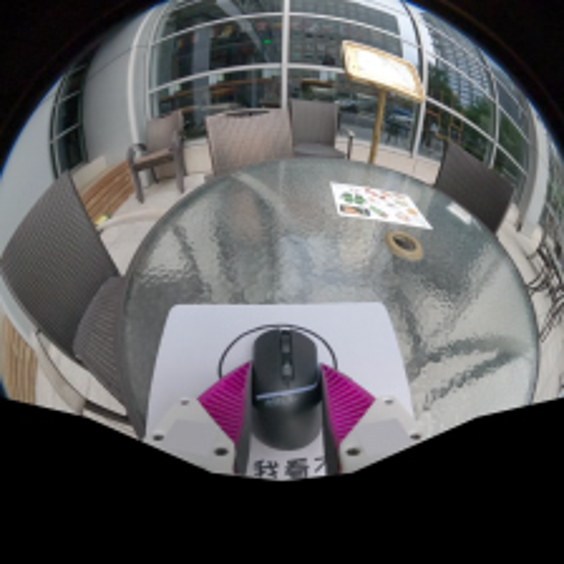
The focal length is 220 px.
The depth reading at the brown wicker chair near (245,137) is 1019 mm.
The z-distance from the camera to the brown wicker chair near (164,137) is 1922 mm.
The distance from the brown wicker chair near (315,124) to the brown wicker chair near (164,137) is 1775 mm.
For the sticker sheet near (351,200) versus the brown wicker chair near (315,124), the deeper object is the brown wicker chair.
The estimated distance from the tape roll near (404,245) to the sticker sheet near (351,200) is 161 mm.
